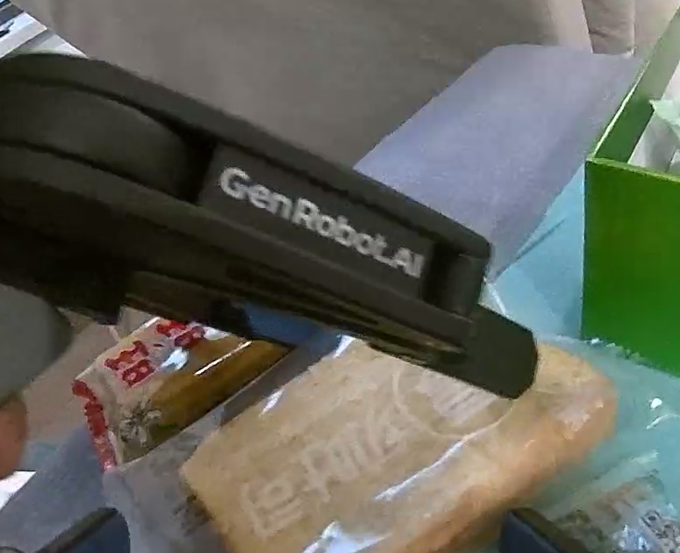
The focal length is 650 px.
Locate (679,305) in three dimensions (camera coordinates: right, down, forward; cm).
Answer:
(8.4, 0.5, 14.7)

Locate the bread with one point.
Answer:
(396, 446)

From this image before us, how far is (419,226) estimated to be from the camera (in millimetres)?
95

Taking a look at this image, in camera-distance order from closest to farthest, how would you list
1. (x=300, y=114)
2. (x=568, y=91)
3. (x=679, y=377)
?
(x=679, y=377) < (x=568, y=91) < (x=300, y=114)

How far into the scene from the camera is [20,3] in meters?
0.560

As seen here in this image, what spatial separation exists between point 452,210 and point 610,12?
0.339 m

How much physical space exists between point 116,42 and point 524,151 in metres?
0.465

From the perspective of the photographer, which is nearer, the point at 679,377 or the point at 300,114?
the point at 679,377

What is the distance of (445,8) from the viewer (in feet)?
1.325

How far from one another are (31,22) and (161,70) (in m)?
0.440

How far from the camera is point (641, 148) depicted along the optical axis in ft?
0.627

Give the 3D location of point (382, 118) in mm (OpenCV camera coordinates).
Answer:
(38, -144, 581)

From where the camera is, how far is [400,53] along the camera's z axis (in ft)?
1.543

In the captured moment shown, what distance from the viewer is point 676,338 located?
0.508 ft

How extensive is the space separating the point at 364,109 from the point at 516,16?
0.209 m

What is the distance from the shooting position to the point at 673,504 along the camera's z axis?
0.482 feet

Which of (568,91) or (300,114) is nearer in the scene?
(568,91)

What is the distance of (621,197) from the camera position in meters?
0.139
